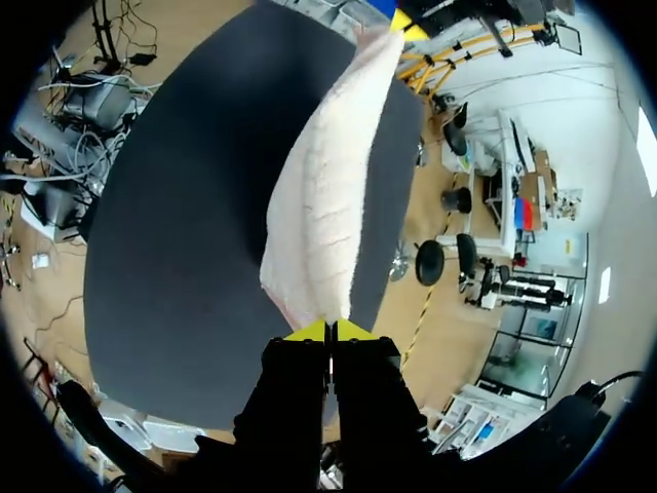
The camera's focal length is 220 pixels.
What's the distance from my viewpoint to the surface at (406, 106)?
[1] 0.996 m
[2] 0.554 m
2
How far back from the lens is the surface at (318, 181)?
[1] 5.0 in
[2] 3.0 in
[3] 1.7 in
1
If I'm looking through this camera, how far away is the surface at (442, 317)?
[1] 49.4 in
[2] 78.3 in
2
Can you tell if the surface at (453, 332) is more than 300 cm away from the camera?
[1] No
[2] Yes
1
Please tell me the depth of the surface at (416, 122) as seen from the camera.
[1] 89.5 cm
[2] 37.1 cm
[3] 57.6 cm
3
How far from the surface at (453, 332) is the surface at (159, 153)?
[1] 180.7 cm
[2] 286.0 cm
2
